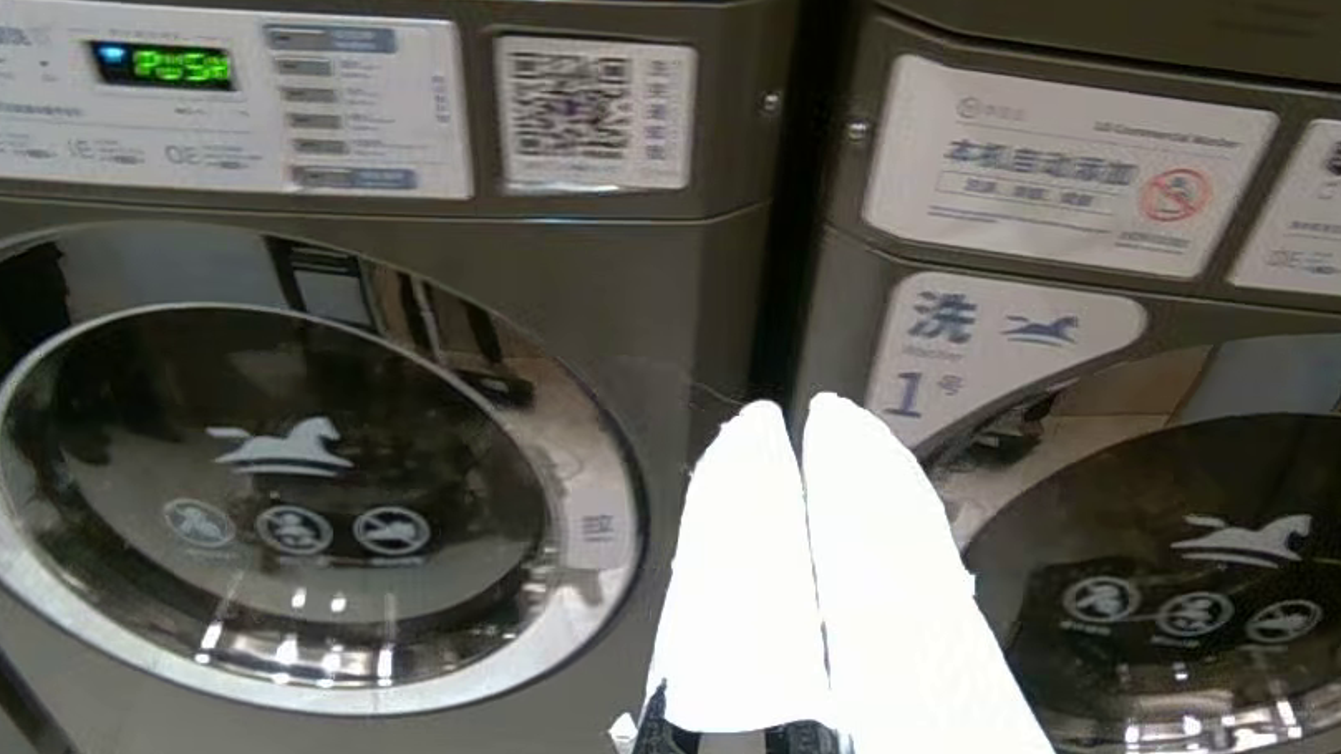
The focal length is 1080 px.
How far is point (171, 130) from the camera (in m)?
0.563
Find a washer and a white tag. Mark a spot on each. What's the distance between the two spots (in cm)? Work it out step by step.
Washer: at (251, 332), depth: about 69.3 cm
White tag: at (1076, 174), depth: about 56.8 cm
Difference in the image plane: about 49.4 cm
Depth difference = 69.3 - 56.8 = 12.5 cm
Total distance = sqrt(difference in the image plane^2 + depth difference^2) = sqrt(49.4^2 + 12.5^2) = 51.0 cm
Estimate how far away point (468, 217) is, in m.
0.615
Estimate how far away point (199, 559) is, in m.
0.862
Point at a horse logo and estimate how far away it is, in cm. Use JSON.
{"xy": [266, 456], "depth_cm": 77.9}
